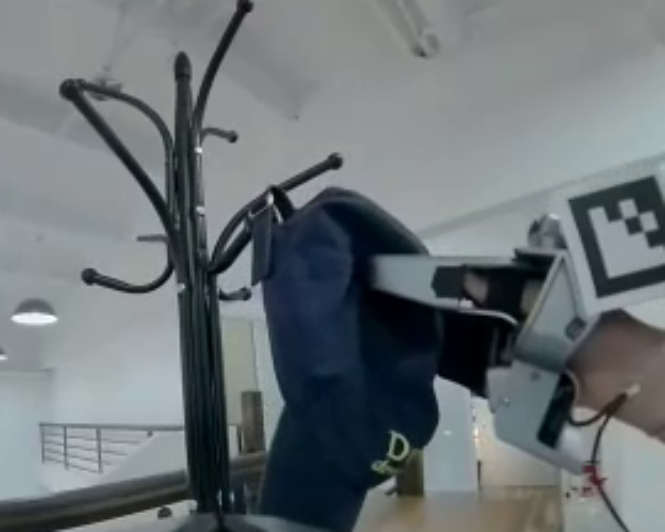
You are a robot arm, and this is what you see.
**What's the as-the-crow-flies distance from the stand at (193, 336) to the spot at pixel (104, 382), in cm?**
538.5cm

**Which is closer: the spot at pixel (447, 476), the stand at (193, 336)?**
The stand at (193, 336)

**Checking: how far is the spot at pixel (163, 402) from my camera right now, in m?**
3.854m

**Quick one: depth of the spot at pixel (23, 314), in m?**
2.968m

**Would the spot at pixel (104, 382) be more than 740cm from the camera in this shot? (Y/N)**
N

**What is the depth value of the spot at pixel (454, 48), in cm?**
270.1cm

